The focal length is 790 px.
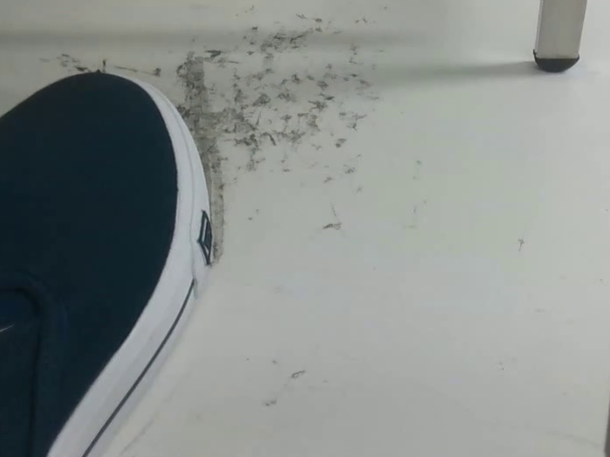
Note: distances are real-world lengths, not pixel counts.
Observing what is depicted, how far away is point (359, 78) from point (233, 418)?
191mm

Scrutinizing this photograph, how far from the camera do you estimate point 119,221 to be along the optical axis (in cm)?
26.3

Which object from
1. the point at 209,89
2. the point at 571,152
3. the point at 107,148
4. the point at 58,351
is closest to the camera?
the point at 58,351

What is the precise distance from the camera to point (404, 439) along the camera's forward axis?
24.3 centimetres

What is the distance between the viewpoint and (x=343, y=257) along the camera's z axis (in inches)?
11.82

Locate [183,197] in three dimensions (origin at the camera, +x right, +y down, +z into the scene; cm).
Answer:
(-4.2, -1.1, 28.4)

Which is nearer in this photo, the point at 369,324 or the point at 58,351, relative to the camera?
the point at 58,351

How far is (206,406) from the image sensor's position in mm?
260

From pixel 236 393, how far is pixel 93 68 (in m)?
0.217

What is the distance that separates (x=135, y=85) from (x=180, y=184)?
0.056m

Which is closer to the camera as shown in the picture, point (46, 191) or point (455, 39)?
point (46, 191)

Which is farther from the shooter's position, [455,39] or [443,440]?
[455,39]

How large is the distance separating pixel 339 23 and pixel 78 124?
0.179 metres

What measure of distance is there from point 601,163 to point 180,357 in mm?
187

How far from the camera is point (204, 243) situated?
0.948ft

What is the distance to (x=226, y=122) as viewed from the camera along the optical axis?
0.368m

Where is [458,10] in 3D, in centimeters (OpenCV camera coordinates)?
(8.2, -11.8, 42.0)

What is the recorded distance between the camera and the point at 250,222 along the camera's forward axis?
31.9 cm

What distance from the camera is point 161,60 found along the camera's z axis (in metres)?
0.410

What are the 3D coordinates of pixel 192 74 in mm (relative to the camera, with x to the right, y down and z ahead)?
(-55, -76, 398)

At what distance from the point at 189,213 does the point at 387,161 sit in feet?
0.314

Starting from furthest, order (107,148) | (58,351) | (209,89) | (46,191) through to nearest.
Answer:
(209,89)
(107,148)
(46,191)
(58,351)

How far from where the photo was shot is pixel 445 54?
391 millimetres
